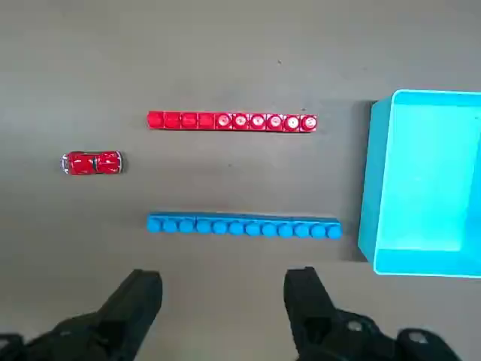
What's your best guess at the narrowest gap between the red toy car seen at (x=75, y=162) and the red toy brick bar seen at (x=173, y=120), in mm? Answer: 83
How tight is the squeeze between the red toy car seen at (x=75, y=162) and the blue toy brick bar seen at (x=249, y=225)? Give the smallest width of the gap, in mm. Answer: 99
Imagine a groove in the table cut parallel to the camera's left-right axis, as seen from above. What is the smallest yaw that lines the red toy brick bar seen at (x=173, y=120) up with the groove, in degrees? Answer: 1
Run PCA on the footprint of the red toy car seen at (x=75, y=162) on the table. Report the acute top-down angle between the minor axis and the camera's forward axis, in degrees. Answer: 0
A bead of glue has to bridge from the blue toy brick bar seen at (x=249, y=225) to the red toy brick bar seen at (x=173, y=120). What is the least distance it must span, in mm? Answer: 159
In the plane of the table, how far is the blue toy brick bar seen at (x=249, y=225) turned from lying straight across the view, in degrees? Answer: 3
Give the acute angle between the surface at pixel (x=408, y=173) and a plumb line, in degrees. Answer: 90
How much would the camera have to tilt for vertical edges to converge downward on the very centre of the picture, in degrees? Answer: 8
